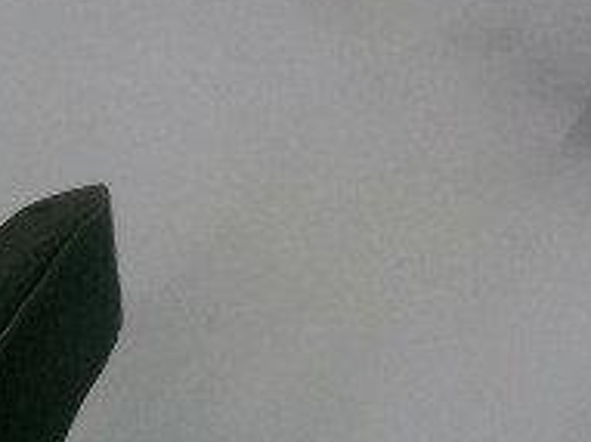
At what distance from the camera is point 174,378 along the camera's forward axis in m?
0.224

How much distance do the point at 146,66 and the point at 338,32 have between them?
11.8 cm

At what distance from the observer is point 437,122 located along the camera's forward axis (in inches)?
13.75

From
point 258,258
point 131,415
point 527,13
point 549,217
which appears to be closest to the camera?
point 131,415

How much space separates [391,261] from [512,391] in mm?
68

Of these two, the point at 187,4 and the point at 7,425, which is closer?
the point at 7,425

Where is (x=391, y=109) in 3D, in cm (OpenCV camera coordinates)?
(5.0, -5.8, 34.6)

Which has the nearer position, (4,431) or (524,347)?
(4,431)

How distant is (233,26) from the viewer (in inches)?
14.10

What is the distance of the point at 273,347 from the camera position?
0.240 meters

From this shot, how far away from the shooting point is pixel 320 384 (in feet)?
0.773

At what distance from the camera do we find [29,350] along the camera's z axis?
0.072 meters

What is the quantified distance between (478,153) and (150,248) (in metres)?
0.178

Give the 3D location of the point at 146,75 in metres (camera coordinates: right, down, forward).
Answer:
(-0.070, -0.069, 0.315)

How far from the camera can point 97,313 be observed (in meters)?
0.090

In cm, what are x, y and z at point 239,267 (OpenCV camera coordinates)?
(-2.1, 1.7, 25.8)

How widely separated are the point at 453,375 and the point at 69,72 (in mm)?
209

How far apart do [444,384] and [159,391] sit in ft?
0.335

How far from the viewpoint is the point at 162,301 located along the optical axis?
24.1 centimetres

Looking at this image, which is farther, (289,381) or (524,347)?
(524,347)

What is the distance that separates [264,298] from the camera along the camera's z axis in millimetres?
252

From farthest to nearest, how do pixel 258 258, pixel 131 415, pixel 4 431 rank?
pixel 258 258
pixel 131 415
pixel 4 431
